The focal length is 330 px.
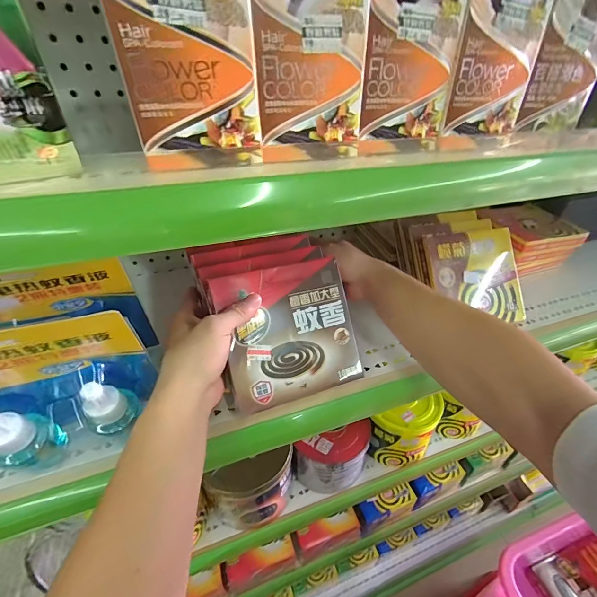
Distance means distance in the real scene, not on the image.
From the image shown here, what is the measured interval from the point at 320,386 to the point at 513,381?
17.8cm

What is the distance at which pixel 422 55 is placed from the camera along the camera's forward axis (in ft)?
0.686

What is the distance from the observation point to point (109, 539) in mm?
215

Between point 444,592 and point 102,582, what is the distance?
1308mm

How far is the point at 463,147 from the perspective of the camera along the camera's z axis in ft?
0.811

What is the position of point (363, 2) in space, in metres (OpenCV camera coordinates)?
(0.036, -0.157, 0.186)

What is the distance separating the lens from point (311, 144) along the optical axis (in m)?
0.218

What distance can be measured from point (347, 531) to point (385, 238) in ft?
2.052

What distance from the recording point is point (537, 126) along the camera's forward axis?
0.840ft

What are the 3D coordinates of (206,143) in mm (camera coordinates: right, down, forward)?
(-51, -87, 199)

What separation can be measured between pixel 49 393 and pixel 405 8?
0.369m

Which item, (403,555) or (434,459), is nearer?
(434,459)

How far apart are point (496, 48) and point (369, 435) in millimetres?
502

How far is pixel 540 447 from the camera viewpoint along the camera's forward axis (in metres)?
0.247

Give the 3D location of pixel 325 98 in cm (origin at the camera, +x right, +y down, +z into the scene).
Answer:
(1.7, -11.8, 20.5)

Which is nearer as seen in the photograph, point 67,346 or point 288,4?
point 288,4

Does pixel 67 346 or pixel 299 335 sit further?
pixel 299 335

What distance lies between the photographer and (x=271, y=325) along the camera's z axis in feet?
1.121

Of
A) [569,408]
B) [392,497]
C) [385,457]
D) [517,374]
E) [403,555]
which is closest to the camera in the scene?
[569,408]

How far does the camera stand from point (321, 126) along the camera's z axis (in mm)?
213

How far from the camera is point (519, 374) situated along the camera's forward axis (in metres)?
0.260

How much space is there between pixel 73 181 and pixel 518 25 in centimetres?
28.3

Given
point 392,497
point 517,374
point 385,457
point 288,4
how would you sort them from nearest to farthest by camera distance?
point 288,4, point 517,374, point 385,457, point 392,497
